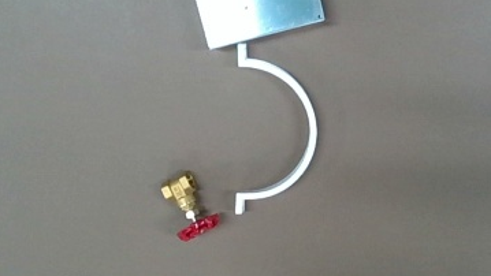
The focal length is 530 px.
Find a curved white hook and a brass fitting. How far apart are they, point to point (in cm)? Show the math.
Curved white hook: pixel (244, 62), depth: about 59.3 cm
Brass fitting: pixel (181, 189), depth: about 61.7 cm
Offset across the image: about 16.4 cm
Depth offset = 61.7 - 59.3 = 2.4 cm
Distance = sqrt(offset across the image^2 + depth offset^2) = sqrt(16.4^2 + 2.4^2) = 16.6 cm
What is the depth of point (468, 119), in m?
0.619
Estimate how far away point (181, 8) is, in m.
0.611
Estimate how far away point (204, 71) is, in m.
0.620
